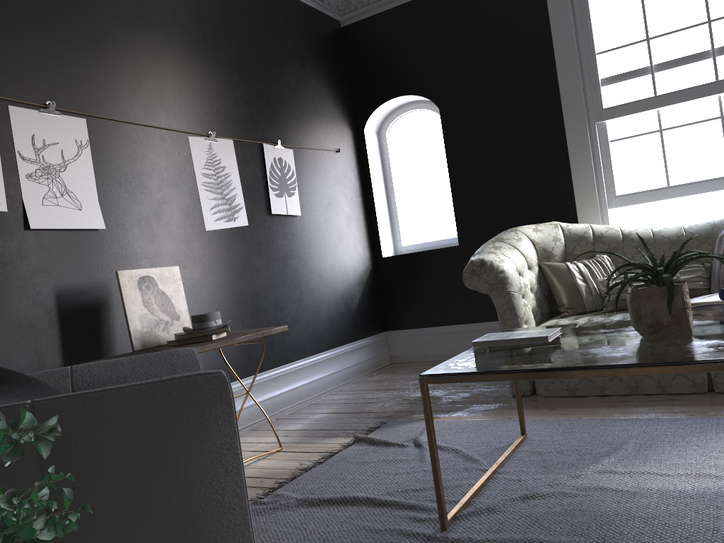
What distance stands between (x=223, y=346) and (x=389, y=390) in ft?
6.78

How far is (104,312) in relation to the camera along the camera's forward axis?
3571mm

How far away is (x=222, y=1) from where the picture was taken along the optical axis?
480 cm

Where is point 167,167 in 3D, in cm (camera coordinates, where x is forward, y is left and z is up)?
(412, 128, 76)

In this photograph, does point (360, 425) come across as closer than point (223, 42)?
Yes

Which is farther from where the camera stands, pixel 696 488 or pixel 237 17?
pixel 237 17

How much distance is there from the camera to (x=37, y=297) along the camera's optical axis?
3.24 meters

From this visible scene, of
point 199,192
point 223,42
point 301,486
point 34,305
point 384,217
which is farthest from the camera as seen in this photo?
point 384,217

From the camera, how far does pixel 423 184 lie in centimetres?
646

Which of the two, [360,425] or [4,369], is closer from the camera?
[4,369]

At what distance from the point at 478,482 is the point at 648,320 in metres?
0.95

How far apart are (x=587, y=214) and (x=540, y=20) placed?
1.74 meters

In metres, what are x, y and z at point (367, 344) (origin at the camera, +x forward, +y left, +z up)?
(6.05, -0.05, -0.58)

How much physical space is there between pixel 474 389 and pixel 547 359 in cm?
245

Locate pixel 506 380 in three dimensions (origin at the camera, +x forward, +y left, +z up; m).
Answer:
(2.07, -0.48, -0.32)

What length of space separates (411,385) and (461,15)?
3.40 metres

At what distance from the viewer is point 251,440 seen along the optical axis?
401 centimetres

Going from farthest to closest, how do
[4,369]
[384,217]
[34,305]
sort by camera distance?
[384,217], [34,305], [4,369]

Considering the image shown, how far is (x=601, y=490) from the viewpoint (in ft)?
7.78

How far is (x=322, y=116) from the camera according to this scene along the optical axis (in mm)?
5876

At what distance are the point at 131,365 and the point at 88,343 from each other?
69.5 inches

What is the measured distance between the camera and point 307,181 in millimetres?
5531

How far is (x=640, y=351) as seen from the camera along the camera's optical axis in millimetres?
2056
